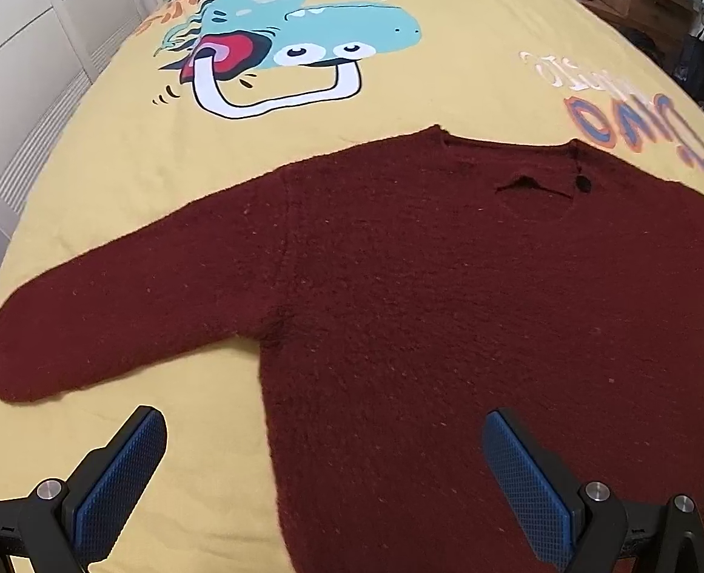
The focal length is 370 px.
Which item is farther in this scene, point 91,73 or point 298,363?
point 91,73

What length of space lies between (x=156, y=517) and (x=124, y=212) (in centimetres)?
35.1

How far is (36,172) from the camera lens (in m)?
0.74

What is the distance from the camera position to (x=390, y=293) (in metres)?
0.28

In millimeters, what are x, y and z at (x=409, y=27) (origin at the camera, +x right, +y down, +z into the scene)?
(115, -477, 568)

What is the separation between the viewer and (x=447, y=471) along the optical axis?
8.63 inches

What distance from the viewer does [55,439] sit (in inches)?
9.48

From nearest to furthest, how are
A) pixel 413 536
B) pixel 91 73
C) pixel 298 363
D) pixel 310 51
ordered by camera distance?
pixel 413 536 < pixel 298 363 < pixel 310 51 < pixel 91 73

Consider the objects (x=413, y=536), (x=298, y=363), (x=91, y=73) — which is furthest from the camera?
(x=91, y=73)

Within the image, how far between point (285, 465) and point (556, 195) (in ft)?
1.14

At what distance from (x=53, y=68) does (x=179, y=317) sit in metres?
1.16

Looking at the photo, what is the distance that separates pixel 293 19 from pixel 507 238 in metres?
0.63

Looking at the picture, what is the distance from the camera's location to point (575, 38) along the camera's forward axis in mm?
583

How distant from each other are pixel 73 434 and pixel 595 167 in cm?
58.8

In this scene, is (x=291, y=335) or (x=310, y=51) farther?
(x=310, y=51)

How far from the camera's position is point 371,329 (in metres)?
0.27

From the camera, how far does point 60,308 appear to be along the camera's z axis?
0.30 meters

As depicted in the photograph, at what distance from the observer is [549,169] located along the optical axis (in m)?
0.34

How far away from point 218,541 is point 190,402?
10.8cm

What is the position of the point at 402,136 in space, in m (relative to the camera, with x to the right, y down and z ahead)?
(0.054, -0.155, 0.367)

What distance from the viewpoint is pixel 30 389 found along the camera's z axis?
0.26 m

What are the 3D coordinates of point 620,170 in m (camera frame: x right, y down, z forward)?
(0.309, -0.133, 0.335)

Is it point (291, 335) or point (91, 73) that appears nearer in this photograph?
point (291, 335)
